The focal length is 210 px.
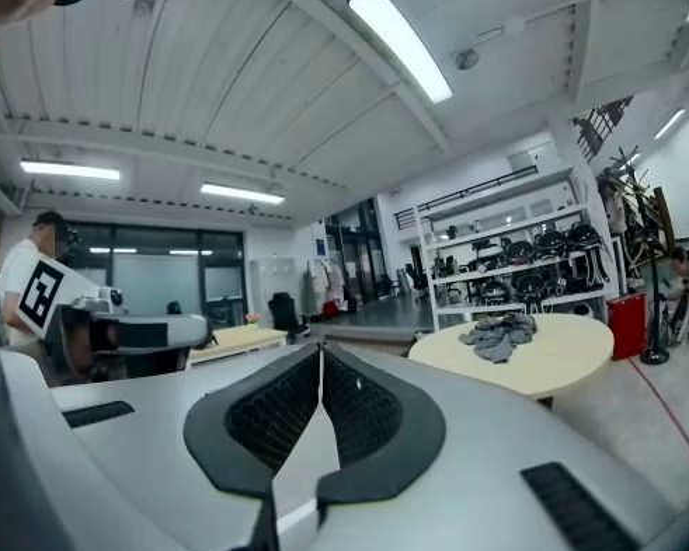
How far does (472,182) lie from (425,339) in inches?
305.47

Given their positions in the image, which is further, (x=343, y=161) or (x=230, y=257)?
(x=230, y=257)

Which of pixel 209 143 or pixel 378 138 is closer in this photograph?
pixel 209 143

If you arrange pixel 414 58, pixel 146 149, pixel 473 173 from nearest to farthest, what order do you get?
pixel 414 58 < pixel 146 149 < pixel 473 173

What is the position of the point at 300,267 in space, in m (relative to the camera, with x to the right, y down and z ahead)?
(-1.090, -0.199, 5.259)

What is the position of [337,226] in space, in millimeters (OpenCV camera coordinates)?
(-199, -1494, 6337)

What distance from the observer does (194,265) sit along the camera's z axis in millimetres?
3643

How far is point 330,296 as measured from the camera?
5619 millimetres

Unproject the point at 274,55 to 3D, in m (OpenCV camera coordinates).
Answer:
(-0.487, -1.643, 1.023)

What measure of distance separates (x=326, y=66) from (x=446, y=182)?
7.49 meters

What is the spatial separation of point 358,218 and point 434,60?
6.02m

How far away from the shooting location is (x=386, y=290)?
312.05 inches

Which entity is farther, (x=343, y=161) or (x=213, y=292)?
(x=213, y=292)

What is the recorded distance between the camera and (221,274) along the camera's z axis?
13.186 ft

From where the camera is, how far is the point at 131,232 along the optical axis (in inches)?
109.12

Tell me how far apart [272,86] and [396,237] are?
7.35 metres

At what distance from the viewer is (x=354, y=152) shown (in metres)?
2.63

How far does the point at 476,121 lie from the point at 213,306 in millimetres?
5452

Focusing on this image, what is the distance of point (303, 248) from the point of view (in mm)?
5392

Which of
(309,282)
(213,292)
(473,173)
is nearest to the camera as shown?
(213,292)

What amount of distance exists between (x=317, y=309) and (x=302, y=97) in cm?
456.5

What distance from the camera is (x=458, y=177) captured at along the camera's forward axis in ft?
22.90

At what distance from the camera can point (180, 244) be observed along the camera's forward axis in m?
3.47
